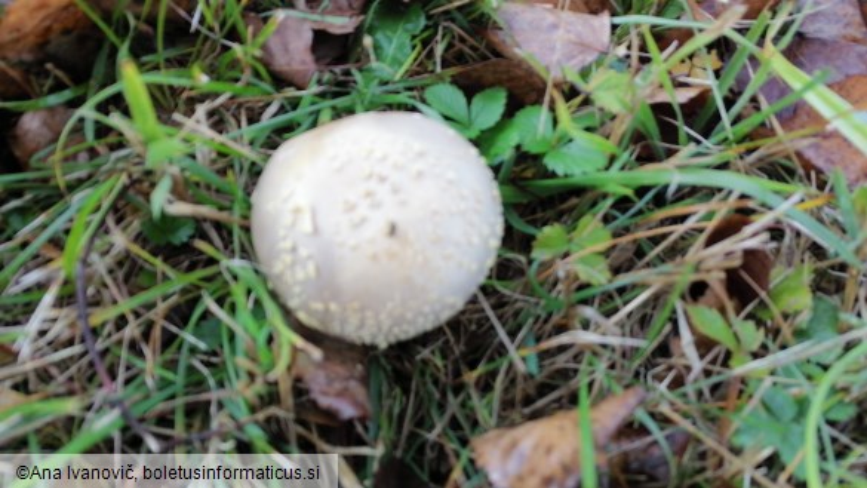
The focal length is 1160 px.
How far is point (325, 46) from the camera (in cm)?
39.6
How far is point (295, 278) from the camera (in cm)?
32.1
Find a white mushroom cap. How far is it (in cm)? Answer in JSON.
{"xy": [377, 226], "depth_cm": 31.5}
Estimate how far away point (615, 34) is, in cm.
40.3
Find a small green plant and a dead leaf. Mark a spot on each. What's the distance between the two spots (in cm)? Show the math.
Small green plant: pixel (466, 110), depth ≈ 37.5 cm
Dead leaf: pixel (550, 445), depth ≈ 32.3 cm
Gap in the image plane ≈ 10.1 cm
Depth gap = 37.5 − 32.3 = 5.2 cm
Straight-line distance = √(gap in the image plane² + depth gap²) = √(10.1² + 5.2²) = 11.4 cm
